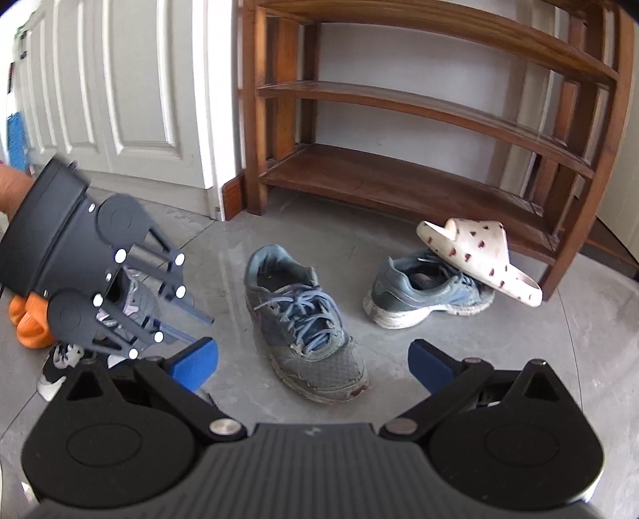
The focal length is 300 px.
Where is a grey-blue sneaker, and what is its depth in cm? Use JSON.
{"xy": [314, 355], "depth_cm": 33.7}
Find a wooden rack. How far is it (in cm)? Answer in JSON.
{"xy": [546, 224], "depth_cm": 55.6}
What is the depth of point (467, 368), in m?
0.083
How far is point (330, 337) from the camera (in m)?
0.347
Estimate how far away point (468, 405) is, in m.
0.067
